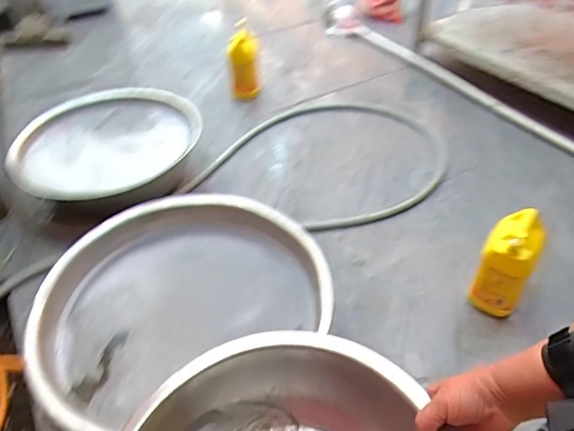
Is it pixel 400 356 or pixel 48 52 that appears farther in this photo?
pixel 48 52

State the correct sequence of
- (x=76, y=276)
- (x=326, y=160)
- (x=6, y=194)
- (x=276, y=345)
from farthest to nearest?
(x=326, y=160), (x=6, y=194), (x=76, y=276), (x=276, y=345)

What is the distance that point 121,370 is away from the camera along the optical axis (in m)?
1.15

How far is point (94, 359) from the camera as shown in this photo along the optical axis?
114.1 centimetres

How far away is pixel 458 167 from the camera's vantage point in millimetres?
1826

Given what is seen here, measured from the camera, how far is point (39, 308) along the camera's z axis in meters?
1.17

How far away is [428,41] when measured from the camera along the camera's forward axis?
92.49 inches

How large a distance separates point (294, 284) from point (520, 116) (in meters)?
1.33

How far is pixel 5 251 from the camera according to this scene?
1.65 meters

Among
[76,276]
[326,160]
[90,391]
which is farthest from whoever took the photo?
[326,160]

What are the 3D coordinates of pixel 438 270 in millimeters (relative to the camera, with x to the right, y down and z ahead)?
(484, 177, 1495)

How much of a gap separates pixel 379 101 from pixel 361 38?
72.9cm

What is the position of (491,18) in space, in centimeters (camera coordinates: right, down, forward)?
(95.4, -91.8, 217.5)

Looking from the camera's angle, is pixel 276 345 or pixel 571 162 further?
pixel 571 162

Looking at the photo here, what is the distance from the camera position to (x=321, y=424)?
0.55 m

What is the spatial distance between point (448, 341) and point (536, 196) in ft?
2.33

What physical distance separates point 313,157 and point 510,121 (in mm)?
875

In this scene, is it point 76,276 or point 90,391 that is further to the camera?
point 76,276

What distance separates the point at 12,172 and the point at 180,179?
21.36 inches

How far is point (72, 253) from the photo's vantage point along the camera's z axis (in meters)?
1.28

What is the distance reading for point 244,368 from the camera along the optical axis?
55.8 cm

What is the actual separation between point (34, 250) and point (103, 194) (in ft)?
1.24

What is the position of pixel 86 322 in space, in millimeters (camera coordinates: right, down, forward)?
(-498, 265, 1160)
